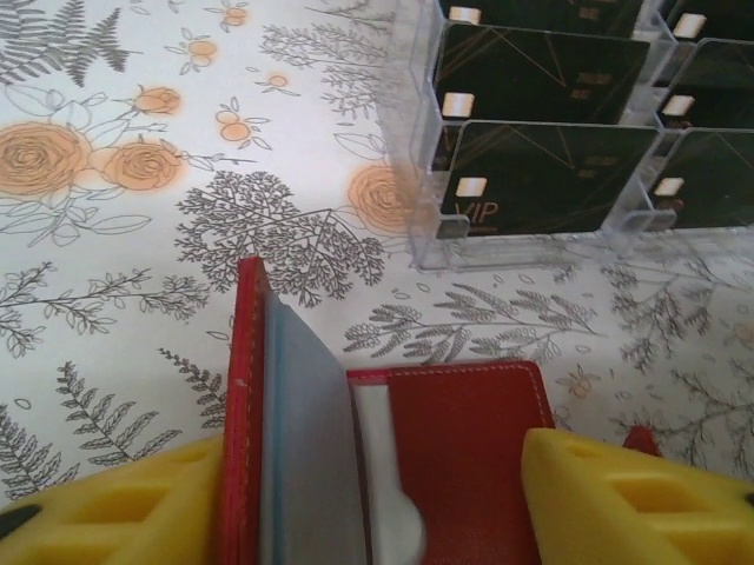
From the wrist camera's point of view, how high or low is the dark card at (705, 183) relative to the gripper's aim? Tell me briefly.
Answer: Just 22 mm up.
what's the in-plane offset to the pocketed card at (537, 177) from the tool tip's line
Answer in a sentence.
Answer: Jog 61 mm to the right and 30 mm up.
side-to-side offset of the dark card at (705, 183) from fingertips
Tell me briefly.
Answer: About 148 mm to the right.
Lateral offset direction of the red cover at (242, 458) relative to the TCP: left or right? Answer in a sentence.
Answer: For the red cover at (242, 458), it's left.
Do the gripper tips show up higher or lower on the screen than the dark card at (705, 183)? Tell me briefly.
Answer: In the picture, the gripper tips appear lower than the dark card at (705, 183).
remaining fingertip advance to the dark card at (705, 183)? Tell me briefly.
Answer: About 141 mm along the axis.
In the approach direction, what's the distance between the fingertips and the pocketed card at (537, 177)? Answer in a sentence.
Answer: It's 117 mm.
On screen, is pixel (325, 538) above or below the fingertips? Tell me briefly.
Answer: In the frame, pixel (325, 538) is below the fingertips.
